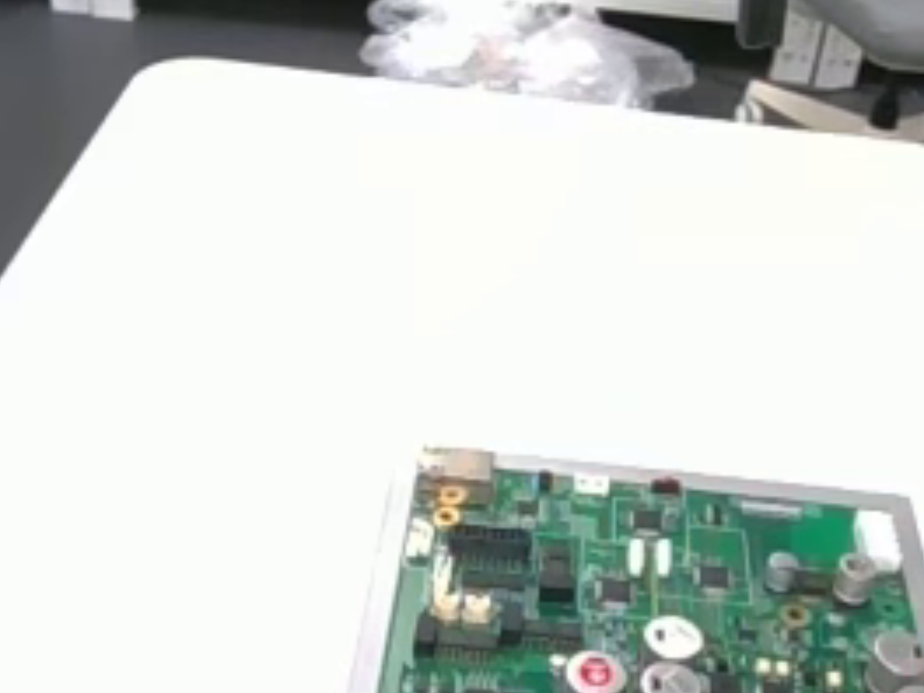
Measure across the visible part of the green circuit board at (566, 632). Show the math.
True span ≈ 15.8 cm
Endpoints: (391, 616), (872, 660)
Apparent span = √((872 − 391)² + (660 − 616)²) = 483 px
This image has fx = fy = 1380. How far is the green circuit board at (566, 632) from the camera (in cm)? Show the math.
Distance = focal length × true span / apparent span = 1380 × 15.8 / 483 = 45.1 cm
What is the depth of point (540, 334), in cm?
82.8
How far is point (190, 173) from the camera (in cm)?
92.6
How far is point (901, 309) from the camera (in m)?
0.900
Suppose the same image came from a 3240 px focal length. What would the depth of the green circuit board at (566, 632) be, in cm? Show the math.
Distance = focal length × true span / apparent span = 3240 × 15.8 / 483 = 106.0 cm
